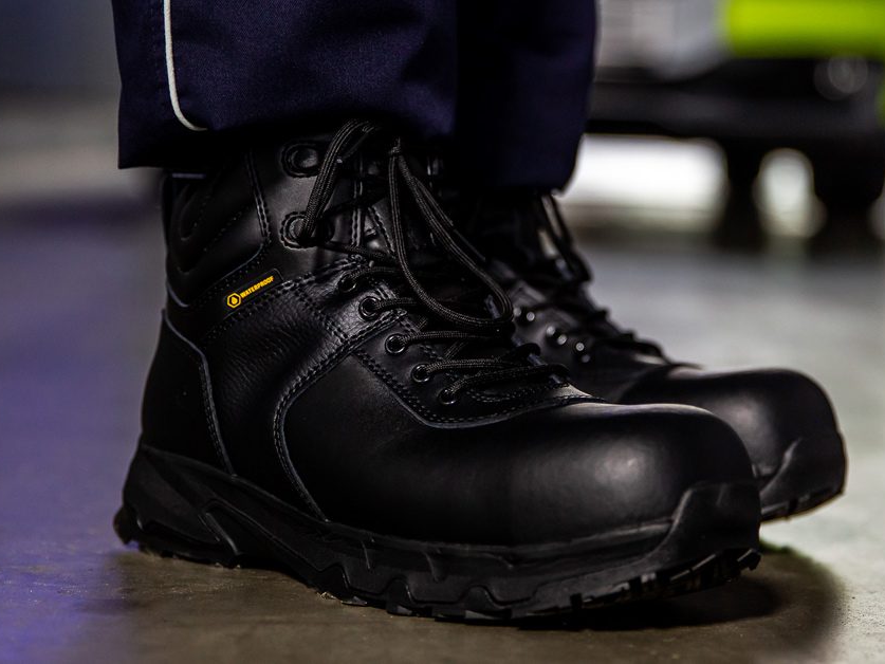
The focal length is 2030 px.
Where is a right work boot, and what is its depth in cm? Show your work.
Location: (400, 410)
Edge pixels: (171, 283), (714, 583)
Span in pixels = √((714 − 171)² + (583 − 283)²) = 620 px
True span ≈ 26.0 cm
Depth = focal length × true span ÷ span in pixels = 2030 × 26.0 ÷ 620 = 85.1 cm
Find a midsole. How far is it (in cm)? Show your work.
Location: (266, 512)
Edge pixels: (124, 492), (754, 542)
Span in pixels = √((754 − 124)² + (542 − 492)²) = 632 px
True span ≈ 27.3 cm
Depth = focal length × true span ÷ span in pixels = 2030 × 27.3 ÷ 632 = 87.7 cm
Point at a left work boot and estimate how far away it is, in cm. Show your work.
Location: (644, 367)
Edge pixels: (462, 207), (839, 489)
Span in pixels = √((839 − 462)² + (489 − 207)²) = 471 px
True span ≈ 22.6 cm
Depth = focal length × true span ÷ span in pixels = 2030 × 22.6 ÷ 471 = 97.4 cm
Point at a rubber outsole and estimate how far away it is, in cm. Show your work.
Location: (434, 569)
Edge pixels: (114, 523), (754, 564)
Span in pixels = √((754 − 114)² + (564 − 523)²) = 641 px
True span ≈ 25.5 cm
Depth = focal length × true span ÷ span in pixels = 2030 × 25.5 ÷ 641 = 80.8 cm
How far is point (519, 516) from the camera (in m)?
0.797
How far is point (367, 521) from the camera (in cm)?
83.4
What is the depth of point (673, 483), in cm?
78.6
